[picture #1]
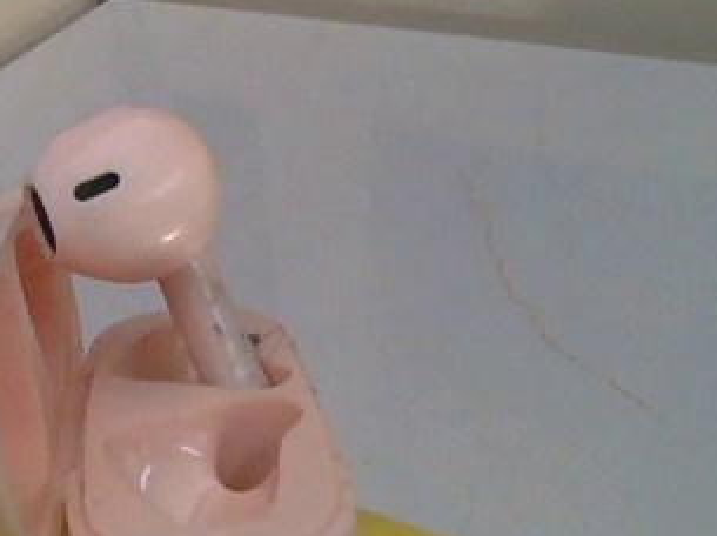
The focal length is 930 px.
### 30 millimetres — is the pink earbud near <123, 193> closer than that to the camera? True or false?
False.

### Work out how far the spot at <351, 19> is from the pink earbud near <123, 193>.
About 710 millimetres.

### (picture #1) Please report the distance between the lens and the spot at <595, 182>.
About 515 millimetres.

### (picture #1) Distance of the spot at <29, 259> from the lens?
About 75 millimetres.

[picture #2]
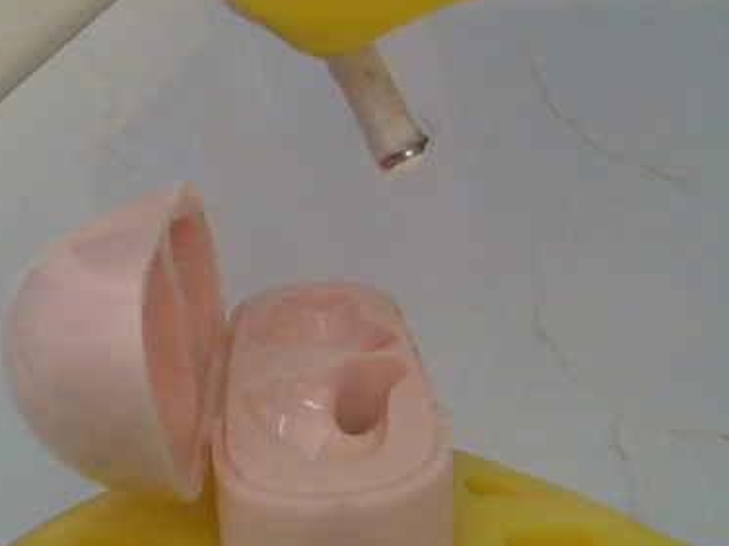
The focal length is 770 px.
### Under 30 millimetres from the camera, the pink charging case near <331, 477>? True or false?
False.

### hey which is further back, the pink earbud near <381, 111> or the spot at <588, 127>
The spot at <588, 127>.

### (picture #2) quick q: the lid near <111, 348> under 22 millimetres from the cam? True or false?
False.

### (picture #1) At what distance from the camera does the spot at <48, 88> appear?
About 629 millimetres.

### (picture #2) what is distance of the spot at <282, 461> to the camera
About 62 millimetres.

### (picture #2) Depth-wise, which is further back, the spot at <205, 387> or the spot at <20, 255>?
The spot at <20, 255>.

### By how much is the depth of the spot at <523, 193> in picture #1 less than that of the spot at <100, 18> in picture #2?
122 millimetres.

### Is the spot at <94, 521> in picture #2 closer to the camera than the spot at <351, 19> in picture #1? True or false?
True.

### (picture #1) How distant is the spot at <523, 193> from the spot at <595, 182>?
About 40 millimetres.

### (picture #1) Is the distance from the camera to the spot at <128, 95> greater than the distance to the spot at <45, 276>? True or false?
True.

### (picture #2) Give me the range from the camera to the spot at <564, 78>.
About 422 millimetres.

